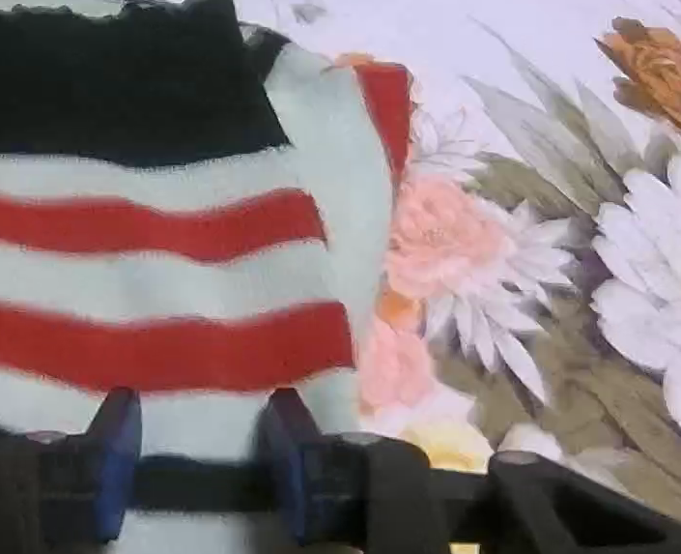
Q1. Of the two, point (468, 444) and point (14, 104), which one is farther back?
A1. Of point (468, 444) and point (14, 104), the one with the larger depth is point (14, 104).

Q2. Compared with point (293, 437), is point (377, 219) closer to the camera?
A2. No.

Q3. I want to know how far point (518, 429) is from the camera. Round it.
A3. From the lens, point (518, 429) is about 0.19 m away.

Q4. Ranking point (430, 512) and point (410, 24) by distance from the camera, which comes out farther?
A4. Measured from the camera, the farther of point (430, 512) and point (410, 24) is point (410, 24).

